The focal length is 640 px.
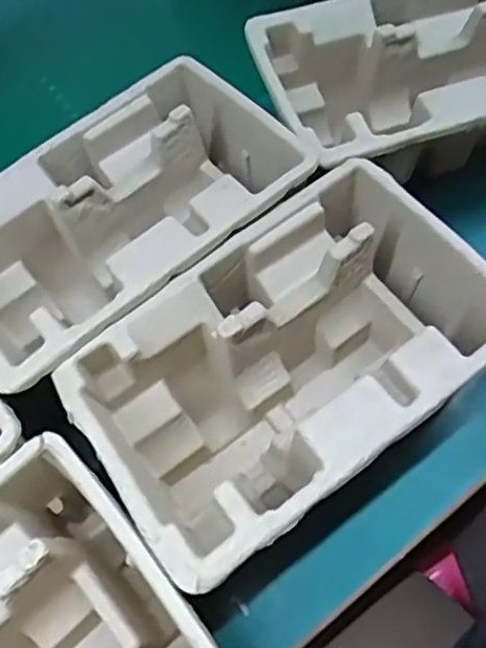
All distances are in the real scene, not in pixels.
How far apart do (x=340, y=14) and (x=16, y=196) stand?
0.849ft

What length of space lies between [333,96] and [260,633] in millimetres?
367

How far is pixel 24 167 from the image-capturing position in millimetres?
401

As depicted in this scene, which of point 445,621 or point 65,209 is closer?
point 65,209

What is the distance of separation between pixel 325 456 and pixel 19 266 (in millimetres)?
243

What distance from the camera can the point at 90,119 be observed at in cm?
41.0

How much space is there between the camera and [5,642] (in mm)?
347

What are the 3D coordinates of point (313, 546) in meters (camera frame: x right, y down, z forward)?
(0.044, 0.138, 0.412)

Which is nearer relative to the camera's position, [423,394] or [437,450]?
[423,394]

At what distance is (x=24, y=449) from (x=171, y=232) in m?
0.139

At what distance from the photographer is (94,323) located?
0.341 metres

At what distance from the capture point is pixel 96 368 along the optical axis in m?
0.362

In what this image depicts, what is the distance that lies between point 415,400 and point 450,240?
0.316 ft

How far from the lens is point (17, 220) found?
0.417 metres

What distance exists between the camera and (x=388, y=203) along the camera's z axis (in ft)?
1.257

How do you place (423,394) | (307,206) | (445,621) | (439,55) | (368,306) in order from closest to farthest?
(423,394), (307,206), (368,306), (439,55), (445,621)

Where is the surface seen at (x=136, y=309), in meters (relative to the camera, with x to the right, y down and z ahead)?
(-0.058, -0.008, 0.349)

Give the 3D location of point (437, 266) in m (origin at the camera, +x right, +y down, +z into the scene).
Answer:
(0.116, -0.035, 0.379)

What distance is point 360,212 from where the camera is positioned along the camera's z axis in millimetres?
412

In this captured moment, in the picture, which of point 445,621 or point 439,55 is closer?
point 439,55

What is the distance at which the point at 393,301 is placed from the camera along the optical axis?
1.311 feet

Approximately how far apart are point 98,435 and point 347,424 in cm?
12.5

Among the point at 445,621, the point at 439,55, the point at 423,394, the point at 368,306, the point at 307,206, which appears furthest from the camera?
the point at 445,621
